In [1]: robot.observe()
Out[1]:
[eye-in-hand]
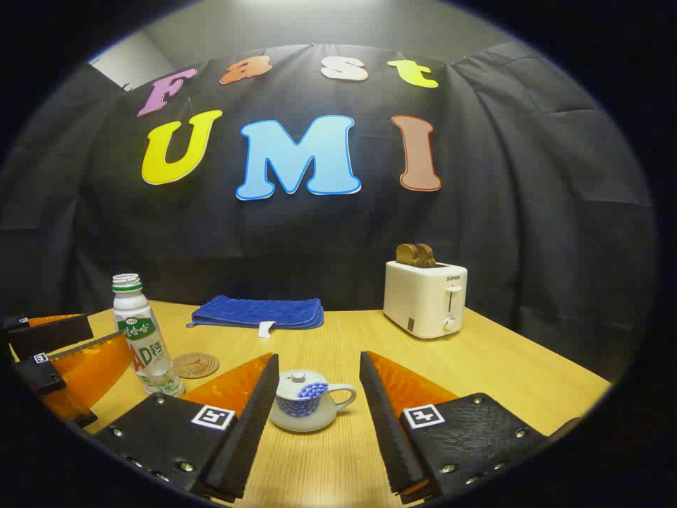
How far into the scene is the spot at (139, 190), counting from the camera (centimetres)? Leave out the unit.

51.7

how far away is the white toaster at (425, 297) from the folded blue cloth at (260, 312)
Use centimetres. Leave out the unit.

38.6

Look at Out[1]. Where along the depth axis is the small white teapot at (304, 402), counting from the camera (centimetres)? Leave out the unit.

15.3

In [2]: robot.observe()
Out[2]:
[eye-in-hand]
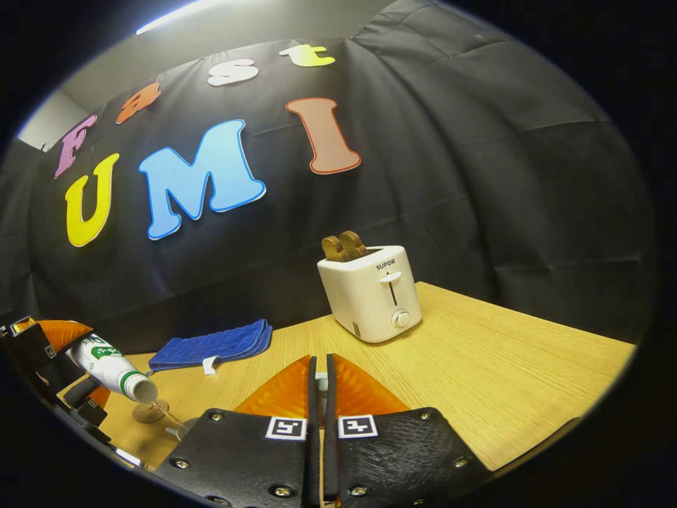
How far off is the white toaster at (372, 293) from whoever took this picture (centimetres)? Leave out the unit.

31.6

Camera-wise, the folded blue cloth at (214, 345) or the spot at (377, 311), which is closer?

spot at (377, 311)

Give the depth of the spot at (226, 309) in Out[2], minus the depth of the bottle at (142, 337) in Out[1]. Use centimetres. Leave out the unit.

36.3

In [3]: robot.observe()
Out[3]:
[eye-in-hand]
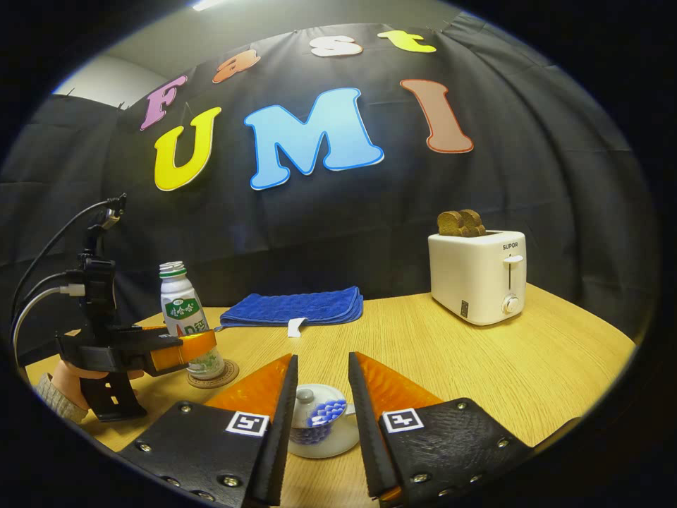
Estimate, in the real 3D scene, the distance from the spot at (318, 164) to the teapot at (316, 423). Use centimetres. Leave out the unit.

57.0

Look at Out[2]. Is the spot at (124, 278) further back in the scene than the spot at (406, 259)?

Yep.

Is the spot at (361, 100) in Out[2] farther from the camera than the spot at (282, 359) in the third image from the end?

Yep.

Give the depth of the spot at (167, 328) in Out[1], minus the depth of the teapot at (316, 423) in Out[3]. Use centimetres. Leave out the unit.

29.1

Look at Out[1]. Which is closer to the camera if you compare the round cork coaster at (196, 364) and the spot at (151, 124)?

round cork coaster at (196, 364)

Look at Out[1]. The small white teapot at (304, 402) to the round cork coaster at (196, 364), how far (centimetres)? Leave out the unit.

22.8

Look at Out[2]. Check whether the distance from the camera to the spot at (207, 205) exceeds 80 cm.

Nope.

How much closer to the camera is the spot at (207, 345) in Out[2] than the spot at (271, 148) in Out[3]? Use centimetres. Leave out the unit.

10.5

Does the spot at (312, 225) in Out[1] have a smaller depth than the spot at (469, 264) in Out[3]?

Nope.

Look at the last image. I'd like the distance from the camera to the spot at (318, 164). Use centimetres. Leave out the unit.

52.8

